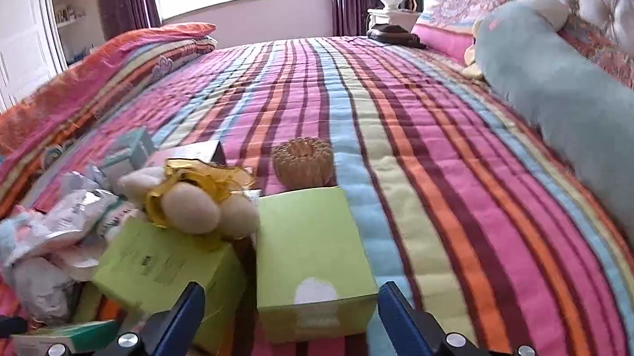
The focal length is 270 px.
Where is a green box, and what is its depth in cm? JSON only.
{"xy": [310, 252], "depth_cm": 13.9}
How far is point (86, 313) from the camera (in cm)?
17.2
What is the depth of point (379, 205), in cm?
22.5
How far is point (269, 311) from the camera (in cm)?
12.0
